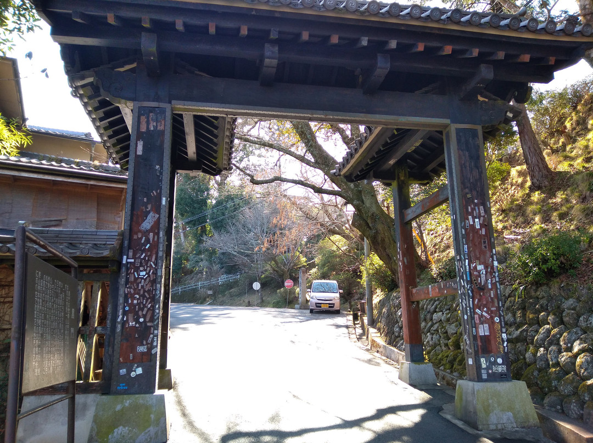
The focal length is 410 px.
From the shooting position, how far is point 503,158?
1420 centimetres

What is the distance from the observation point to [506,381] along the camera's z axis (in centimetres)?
514

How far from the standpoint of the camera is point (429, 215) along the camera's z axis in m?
13.0

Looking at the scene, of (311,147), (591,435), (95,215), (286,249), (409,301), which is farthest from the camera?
(286,249)

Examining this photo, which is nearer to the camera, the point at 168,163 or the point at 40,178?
the point at 168,163

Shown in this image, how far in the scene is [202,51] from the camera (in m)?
5.14

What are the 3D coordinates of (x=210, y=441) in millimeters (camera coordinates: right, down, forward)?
(-990, 2539, 4746)

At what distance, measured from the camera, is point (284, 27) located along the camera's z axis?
4859 mm

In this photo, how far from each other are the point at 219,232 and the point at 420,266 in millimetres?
24981

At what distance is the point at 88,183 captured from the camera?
9242mm

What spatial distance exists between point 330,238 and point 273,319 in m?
6.50

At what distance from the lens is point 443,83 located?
239 inches

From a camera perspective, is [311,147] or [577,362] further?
[311,147]

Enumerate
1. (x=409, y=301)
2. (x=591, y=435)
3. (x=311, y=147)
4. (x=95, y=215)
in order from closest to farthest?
(x=591, y=435)
(x=409, y=301)
(x=95, y=215)
(x=311, y=147)

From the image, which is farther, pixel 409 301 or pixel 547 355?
pixel 409 301

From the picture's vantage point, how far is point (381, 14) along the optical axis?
485 cm

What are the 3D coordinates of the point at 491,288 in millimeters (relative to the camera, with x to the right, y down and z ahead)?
(2565, 877, 5414)

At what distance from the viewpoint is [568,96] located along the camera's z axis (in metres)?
12.6

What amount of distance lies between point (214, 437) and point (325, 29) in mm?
5043

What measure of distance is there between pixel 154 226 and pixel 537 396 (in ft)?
18.1

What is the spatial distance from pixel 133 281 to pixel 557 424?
16.9 ft

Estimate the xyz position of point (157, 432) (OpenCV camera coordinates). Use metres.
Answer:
(-1.50, 2.29, 4.45)

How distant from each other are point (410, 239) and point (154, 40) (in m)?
5.69
